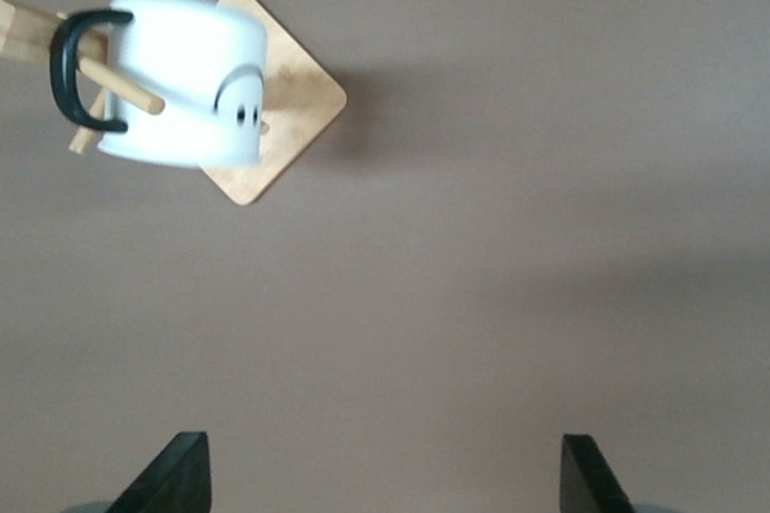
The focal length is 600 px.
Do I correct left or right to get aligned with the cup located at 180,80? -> The cup located at 180,80? left.
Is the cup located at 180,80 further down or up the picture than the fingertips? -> The cup located at 180,80 is further up in the picture.
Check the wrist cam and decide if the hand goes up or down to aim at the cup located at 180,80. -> Camera frame says up.
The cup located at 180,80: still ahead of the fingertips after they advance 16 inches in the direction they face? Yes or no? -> no
